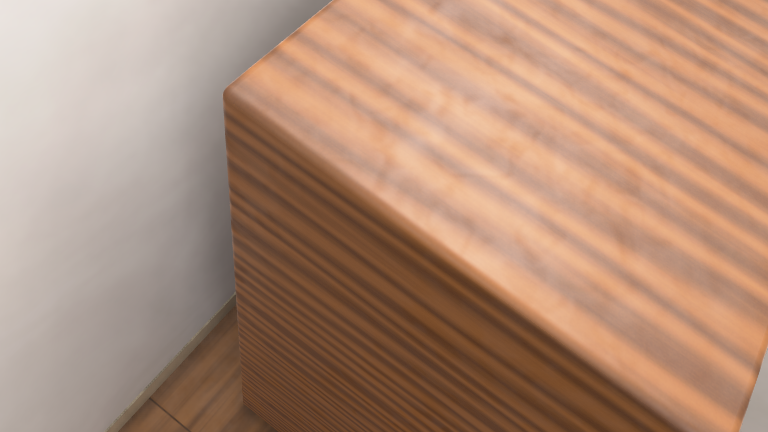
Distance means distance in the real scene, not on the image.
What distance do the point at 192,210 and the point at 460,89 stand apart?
0.688m

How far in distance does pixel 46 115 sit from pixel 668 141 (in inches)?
23.55

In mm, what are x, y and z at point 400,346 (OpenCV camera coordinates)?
(17, 132, 603)

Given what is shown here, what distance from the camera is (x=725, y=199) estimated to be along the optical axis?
0.503 metres

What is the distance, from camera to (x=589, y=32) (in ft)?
1.859

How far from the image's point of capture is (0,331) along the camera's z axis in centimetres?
77.8

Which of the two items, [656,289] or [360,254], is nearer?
[656,289]

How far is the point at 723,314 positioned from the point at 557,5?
1.040 ft

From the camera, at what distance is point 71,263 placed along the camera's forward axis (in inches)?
32.36

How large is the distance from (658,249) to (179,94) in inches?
24.08

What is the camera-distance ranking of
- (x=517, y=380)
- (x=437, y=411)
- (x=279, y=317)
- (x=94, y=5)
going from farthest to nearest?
(x=279, y=317) → (x=437, y=411) → (x=94, y=5) → (x=517, y=380)

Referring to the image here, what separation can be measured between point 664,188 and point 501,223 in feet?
0.507

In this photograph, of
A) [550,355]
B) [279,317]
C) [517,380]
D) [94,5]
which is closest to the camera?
[550,355]

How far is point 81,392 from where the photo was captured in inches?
44.80

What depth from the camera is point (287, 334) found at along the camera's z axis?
826 mm

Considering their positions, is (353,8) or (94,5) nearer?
(353,8)

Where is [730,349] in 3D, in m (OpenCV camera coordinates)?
(0.253, 0.098, 0.437)

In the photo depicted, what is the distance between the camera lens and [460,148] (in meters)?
0.473

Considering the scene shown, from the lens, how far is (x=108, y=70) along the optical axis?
64.4cm

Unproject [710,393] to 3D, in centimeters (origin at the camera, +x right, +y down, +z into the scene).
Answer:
(22.8, 12.4, 41.7)

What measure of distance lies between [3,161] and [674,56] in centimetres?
66.7

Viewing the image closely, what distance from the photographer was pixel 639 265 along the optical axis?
1.493ft

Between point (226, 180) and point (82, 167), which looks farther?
point (226, 180)
